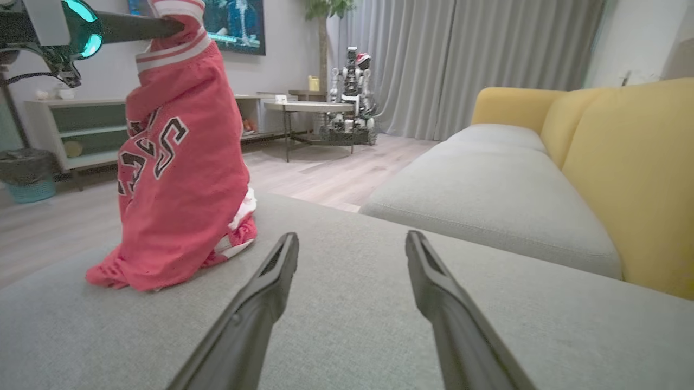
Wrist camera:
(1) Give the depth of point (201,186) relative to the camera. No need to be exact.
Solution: Approx. 30 cm.
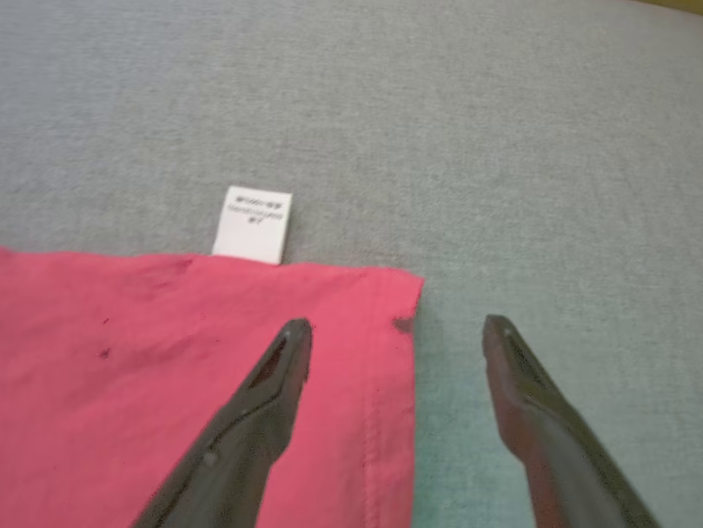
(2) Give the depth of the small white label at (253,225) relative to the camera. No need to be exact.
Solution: Approx. 19 cm.
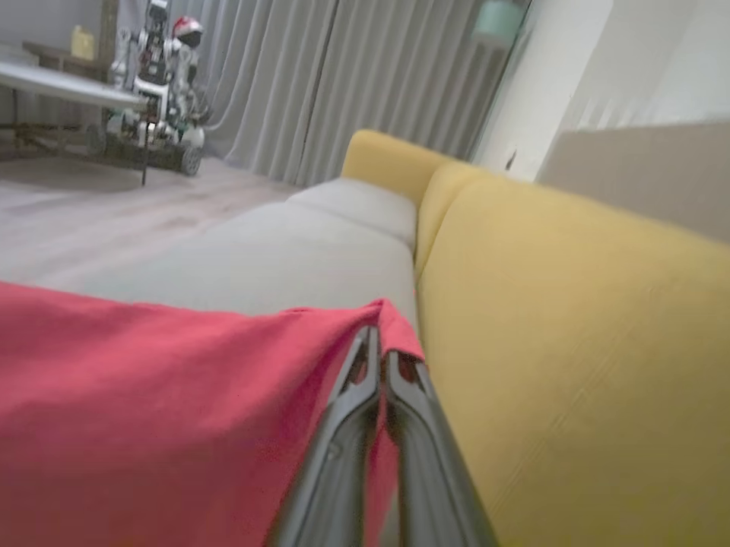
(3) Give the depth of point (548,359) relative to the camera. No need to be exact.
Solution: Approx. 36 cm.
